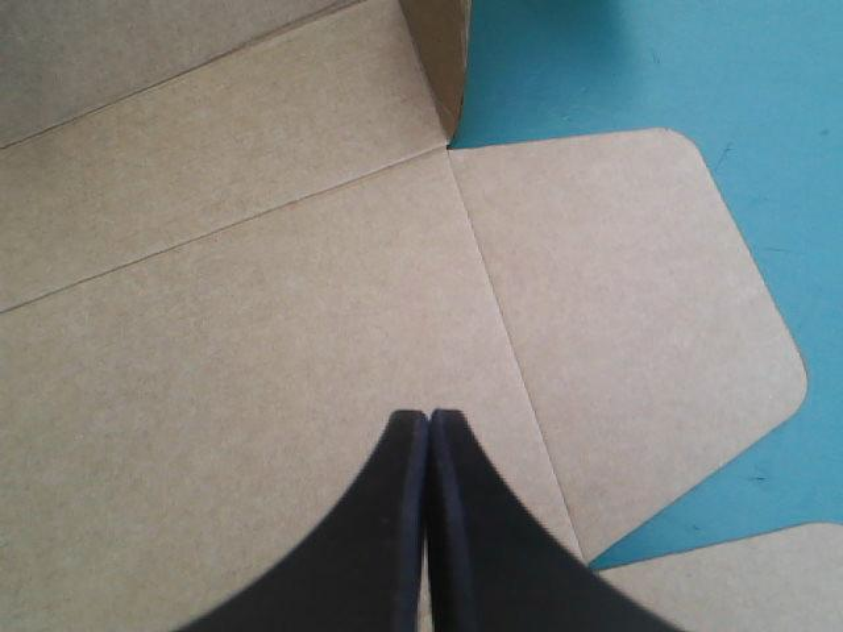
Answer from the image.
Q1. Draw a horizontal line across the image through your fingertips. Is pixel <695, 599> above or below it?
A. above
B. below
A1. B

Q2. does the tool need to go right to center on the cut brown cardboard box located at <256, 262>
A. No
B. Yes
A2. A

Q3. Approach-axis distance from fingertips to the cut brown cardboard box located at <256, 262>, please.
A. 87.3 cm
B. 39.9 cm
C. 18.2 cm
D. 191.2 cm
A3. C

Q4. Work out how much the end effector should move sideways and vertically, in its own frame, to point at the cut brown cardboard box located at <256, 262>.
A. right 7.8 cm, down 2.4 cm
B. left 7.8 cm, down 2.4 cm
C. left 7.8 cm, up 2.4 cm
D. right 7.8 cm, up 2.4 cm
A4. B

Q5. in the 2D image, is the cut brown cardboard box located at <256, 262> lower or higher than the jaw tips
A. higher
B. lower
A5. A

